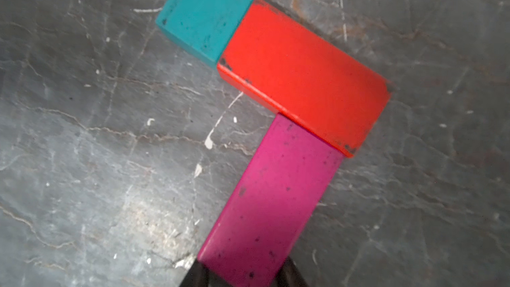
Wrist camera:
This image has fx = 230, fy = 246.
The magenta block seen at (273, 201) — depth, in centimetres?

8.3

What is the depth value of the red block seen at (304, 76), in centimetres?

8.1

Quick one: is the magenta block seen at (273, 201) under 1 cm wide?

no

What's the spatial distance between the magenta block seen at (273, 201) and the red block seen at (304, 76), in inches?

1.7

